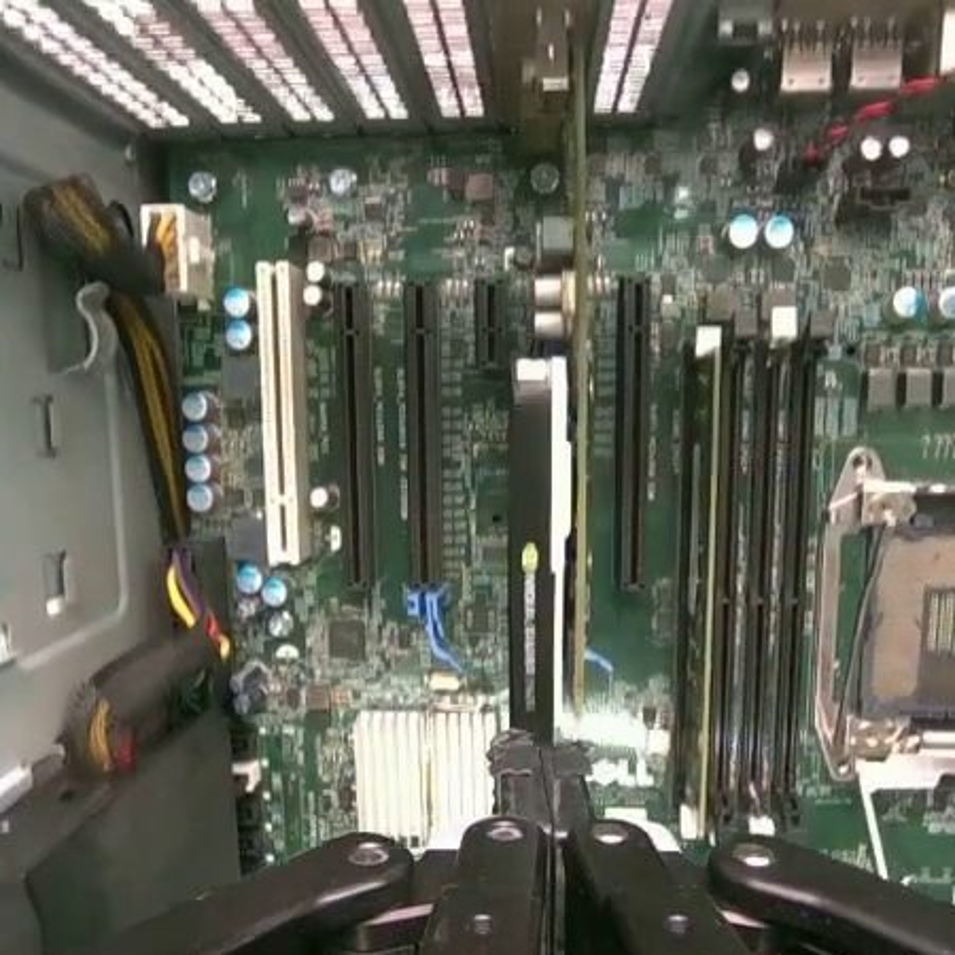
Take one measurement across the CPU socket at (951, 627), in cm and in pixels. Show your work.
Actual size ≈ 8.2 cm
Endpoints: (951, 482), (951, 754)
Apparent size = 754 - 482 = 272 px
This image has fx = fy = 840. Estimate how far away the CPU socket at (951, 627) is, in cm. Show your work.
Distance from the camera = focal length * actual size / apparent size = 840 * 8.2 / 272 = 25.3 cm
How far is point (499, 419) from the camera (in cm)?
24.9
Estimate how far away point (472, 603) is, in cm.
25.8
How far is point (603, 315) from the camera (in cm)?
24.3
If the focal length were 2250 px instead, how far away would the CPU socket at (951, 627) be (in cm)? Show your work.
Distance from the camera = focal length * actual size / apparent size = 2250 * 8.2 / 272 = 67.8 cm
